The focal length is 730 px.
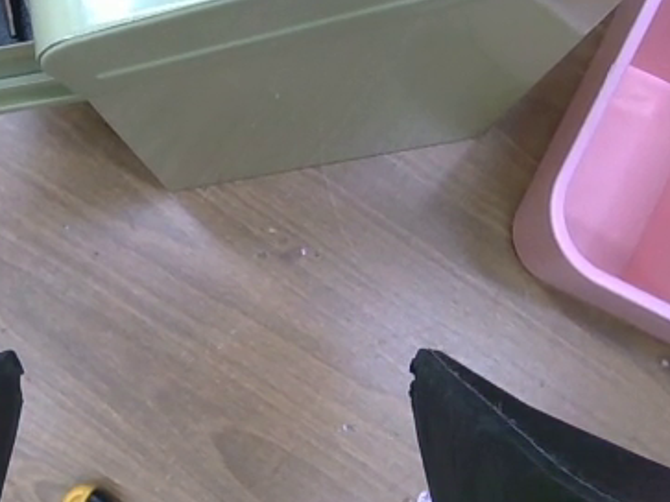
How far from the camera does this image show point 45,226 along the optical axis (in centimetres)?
33.4

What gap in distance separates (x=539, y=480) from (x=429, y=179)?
0.265m

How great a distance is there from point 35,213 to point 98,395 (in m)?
0.093

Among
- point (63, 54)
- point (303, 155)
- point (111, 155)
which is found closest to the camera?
point (63, 54)

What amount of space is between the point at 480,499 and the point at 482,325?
0.235 metres

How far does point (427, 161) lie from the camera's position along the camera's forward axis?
0.347m

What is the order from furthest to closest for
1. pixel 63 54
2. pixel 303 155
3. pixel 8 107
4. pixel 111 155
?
pixel 111 155
pixel 303 155
pixel 8 107
pixel 63 54

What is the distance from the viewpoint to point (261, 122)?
252mm

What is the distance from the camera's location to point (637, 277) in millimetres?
326

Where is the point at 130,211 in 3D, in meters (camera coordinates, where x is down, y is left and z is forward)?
(-0.019, 0.098, 0.337)

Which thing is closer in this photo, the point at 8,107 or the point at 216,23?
the point at 216,23

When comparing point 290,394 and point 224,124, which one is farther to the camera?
point 290,394

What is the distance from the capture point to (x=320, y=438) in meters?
0.332

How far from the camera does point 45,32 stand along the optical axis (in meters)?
0.161

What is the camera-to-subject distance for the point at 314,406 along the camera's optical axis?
1.093 feet

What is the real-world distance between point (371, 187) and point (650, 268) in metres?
0.123

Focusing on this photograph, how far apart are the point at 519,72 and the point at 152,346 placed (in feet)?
0.643

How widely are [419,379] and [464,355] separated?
19.8cm

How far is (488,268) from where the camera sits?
344 mm

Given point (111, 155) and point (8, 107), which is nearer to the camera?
point (8, 107)

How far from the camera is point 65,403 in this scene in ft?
1.071

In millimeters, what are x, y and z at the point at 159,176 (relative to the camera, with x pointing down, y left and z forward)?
(-31, 73, 297)

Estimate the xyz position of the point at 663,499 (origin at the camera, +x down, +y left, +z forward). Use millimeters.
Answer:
(25, -33, 76)
